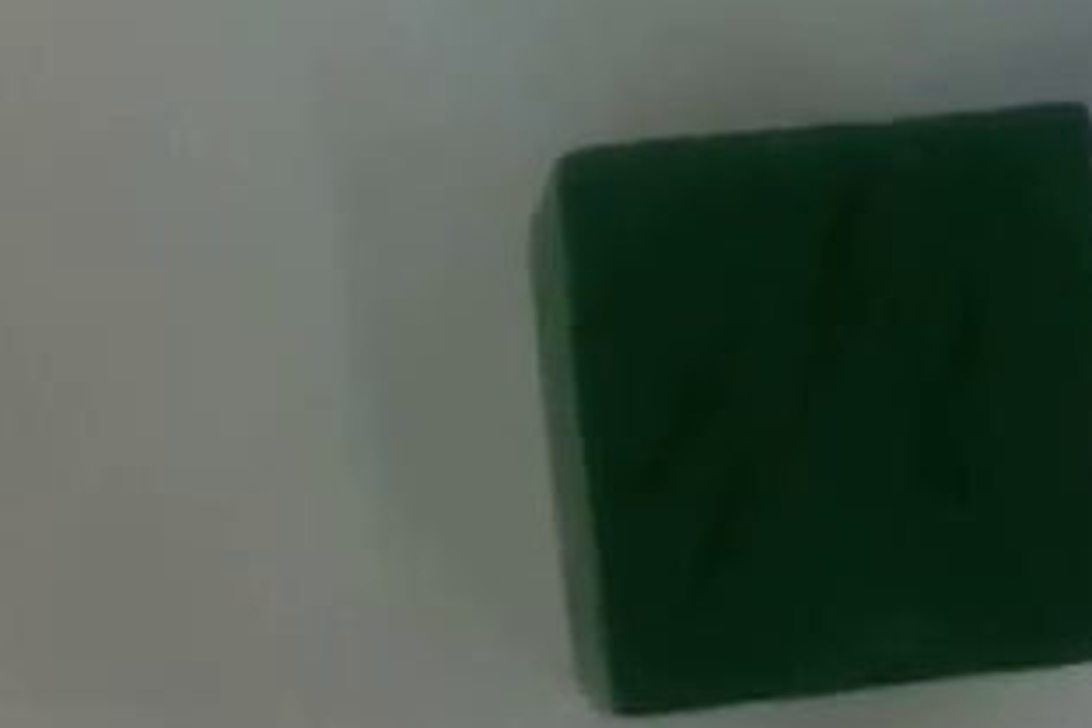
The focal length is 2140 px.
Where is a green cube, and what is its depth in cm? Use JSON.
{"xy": [834, 369], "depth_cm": 18.9}
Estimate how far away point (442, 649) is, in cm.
23.1
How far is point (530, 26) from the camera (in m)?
0.241
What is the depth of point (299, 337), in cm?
23.4
